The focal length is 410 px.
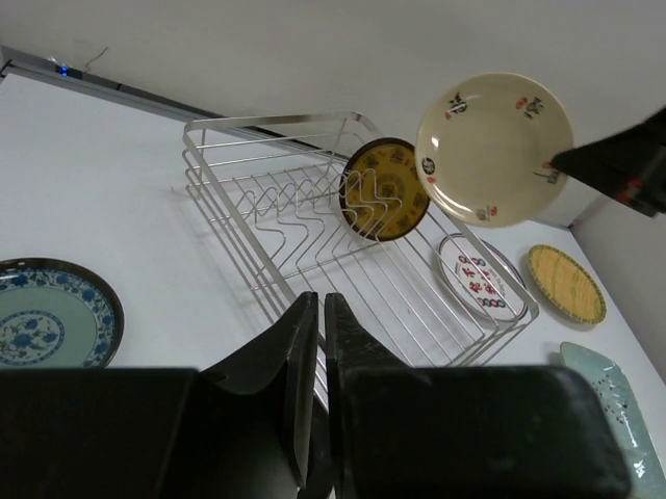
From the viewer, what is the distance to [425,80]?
0.674 m

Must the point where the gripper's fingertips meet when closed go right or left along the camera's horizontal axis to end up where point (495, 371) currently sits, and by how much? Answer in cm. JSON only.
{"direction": "right", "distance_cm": 1.9}

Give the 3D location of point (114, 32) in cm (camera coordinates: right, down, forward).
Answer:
(-31.1, -31.4, 56.7)

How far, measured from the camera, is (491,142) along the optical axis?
0.407 meters

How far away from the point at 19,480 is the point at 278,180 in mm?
625

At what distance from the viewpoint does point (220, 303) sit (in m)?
0.464

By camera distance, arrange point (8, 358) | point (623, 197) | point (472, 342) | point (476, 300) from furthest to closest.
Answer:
point (476, 300)
point (472, 342)
point (8, 358)
point (623, 197)

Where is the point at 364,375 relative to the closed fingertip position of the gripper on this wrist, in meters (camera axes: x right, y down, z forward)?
(0.008, -0.006, -0.115)

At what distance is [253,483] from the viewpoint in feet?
0.199

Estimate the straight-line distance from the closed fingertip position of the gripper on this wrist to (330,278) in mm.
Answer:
403

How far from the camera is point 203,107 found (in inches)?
26.18

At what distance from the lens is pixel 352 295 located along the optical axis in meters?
0.549

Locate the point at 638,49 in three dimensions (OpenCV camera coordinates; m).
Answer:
(0.509, -0.347, 0.678)

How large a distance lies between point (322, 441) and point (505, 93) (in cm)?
38.2

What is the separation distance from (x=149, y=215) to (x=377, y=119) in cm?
42.1

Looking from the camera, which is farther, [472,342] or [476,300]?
[476,300]

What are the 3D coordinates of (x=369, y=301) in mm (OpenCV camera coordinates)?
(46, 63, 554)

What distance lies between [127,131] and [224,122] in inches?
7.09

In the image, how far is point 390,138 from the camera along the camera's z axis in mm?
579

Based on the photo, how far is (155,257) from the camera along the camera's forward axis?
0.467 meters

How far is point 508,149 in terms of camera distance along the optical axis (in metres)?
0.405

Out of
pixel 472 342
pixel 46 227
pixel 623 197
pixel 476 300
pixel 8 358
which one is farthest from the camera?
pixel 476 300

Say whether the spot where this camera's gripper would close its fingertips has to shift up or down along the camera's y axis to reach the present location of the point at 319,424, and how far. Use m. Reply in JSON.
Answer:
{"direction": "down", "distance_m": 0.153}

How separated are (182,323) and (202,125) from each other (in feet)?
0.756

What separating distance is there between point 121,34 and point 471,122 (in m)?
0.503

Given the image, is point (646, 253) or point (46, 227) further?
point (646, 253)
